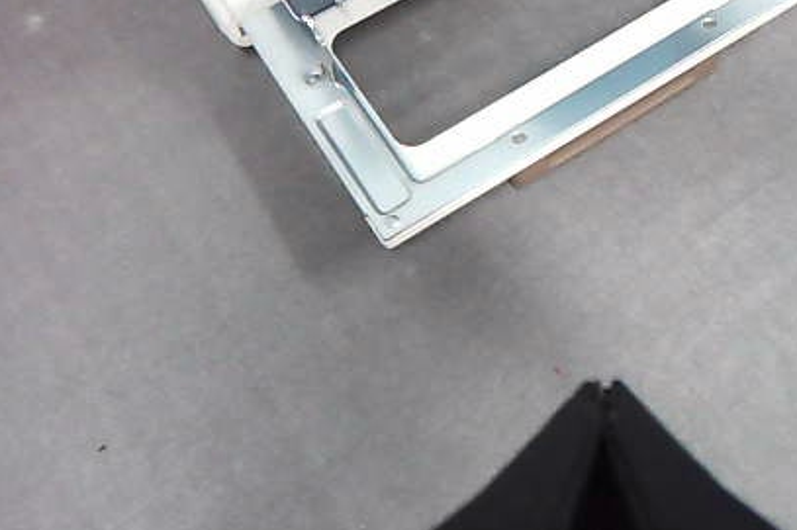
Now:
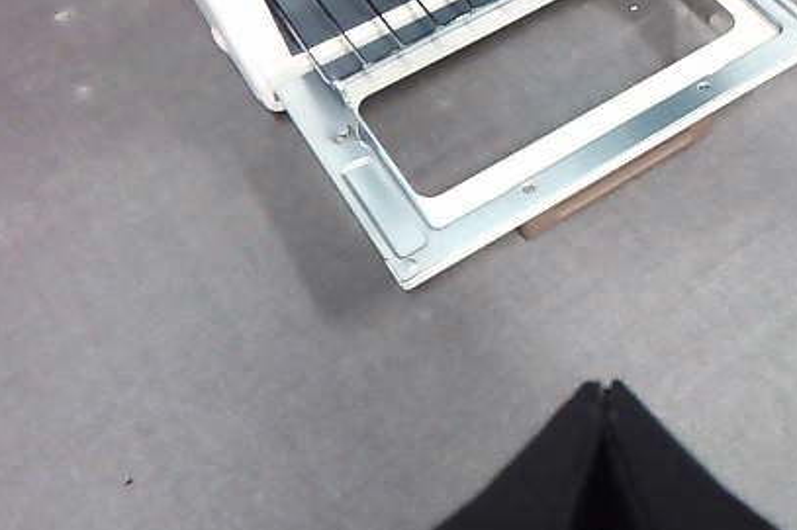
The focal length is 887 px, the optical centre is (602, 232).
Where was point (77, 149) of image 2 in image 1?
[30, 86]
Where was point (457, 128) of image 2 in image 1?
[440, 64]
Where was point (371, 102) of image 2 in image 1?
[345, 37]
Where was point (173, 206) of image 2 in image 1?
[136, 150]
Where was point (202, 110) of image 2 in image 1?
[164, 43]
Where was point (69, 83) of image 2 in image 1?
[20, 11]
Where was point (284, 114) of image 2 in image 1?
[251, 50]
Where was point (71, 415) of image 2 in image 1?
[38, 377]
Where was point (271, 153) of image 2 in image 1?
[240, 93]
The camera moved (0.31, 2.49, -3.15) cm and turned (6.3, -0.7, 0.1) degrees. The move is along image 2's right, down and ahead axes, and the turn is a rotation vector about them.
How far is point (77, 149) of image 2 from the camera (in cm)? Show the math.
Match in image 1: (30, 86)
Lens distortion: small
With the camera's turn undone = (30, 86) rotated by (-6.3, 0.7, -0.1) degrees = (52, 186)
Shift in y = 186 - 149 = 37 px
Pixels from centre = 186 - 232 = -46 px
Depth = (focal length × move down - pixels from centre × move ahead) / shift = (887 × 2.49 - (-46) × (-3.15)) / 37 = (2208.63 - 144.9) / 37 = 2063.73 / 37 = 55.8 cm
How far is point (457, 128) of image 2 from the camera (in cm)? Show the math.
Match in image 1: (440, 64)
Lens distortion: small
With the camera's turn undone = (440, 64) rotated by (-6.3, 0.7, -0.1) degrees = (453, 164)
Shift in y = 164 - 128 = 36 px
Pixels from centre = 164 - 232 = -68 px
Depth = (focal length × move down - pixels from centre × move ahead) / shift = (887 × 2.49 - (-68) × (-3.15)) / 36 = (2208.63 - 214.2) / 36 = 1994.43 / 36 = 55.4 cm
